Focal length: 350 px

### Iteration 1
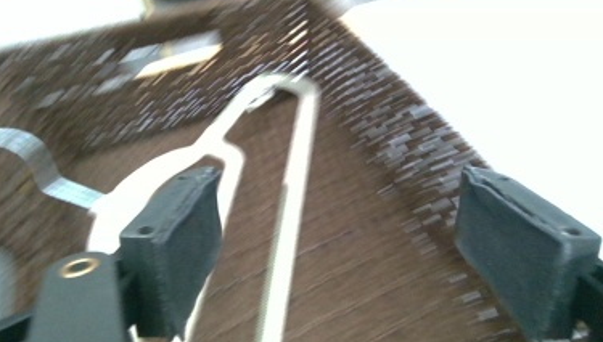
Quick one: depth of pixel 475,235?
9.2 cm.

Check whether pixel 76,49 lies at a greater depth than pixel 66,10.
No.

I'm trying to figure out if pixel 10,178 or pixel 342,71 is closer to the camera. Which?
Pixel 10,178.


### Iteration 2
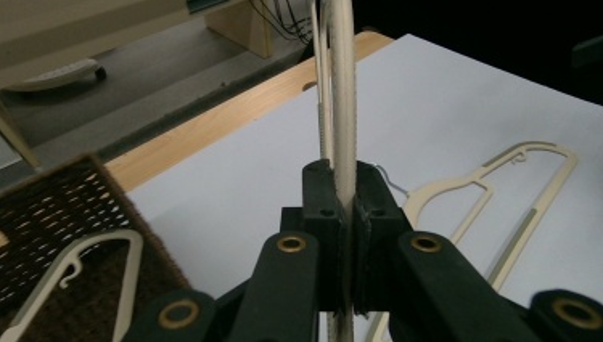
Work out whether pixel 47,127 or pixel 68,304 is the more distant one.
Pixel 47,127.

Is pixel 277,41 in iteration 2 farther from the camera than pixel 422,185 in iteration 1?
Yes.

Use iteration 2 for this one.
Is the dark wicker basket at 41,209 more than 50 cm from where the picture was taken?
No.

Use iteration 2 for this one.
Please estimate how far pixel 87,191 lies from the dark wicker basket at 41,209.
3.9 cm.

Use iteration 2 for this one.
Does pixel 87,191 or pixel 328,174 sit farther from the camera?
Pixel 87,191.

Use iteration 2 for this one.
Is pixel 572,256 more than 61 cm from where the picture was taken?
No.

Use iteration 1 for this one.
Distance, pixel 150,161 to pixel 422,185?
24.7 cm.

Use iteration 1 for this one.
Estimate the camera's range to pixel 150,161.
33.4 cm.

